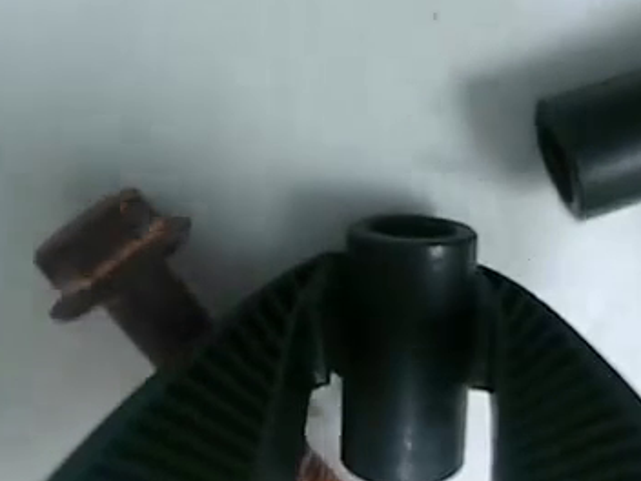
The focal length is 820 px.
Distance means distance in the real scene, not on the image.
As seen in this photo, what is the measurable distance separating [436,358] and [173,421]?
4.4 centimetres

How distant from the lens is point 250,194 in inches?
5.70

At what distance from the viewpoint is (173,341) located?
0.459 ft

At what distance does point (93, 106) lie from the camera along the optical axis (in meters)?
0.140

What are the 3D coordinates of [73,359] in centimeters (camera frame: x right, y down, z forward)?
(-4.3, 2.1, 15.4)

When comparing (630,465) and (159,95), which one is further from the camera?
(159,95)

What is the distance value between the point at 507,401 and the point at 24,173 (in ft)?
0.290

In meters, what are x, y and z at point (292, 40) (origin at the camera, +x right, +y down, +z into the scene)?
(-0.005, -0.033, 0.136)

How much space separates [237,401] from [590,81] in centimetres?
8.1

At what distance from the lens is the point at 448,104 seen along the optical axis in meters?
0.140

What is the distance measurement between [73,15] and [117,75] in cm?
1.1

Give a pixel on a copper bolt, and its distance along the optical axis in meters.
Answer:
(113, 250), 0.130 meters

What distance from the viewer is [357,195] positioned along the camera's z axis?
0.476 ft

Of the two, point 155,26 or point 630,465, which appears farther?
point 155,26

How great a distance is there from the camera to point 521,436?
0.311ft

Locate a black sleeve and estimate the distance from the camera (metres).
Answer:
(408, 358), 0.128 metres

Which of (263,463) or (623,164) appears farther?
(623,164)

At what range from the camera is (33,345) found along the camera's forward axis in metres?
0.153

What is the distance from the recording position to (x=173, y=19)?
0.135 metres
